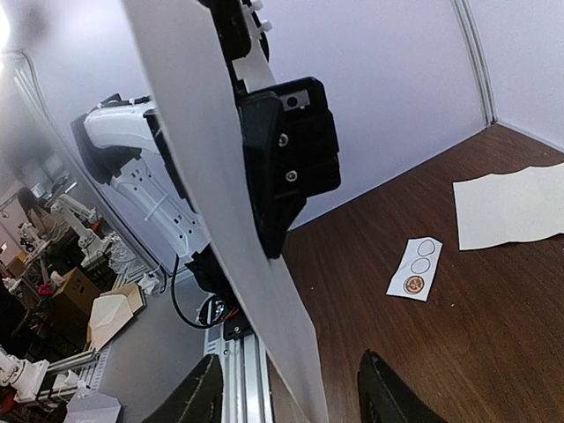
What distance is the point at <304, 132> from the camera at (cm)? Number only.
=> 16.6
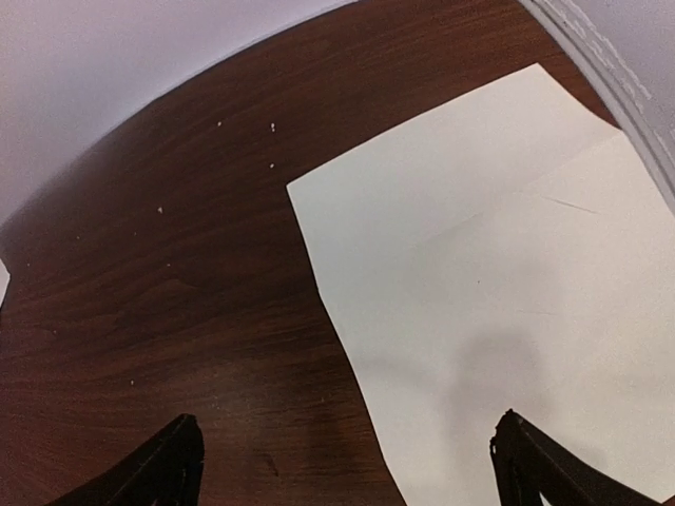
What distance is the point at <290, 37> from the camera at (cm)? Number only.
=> 29.0
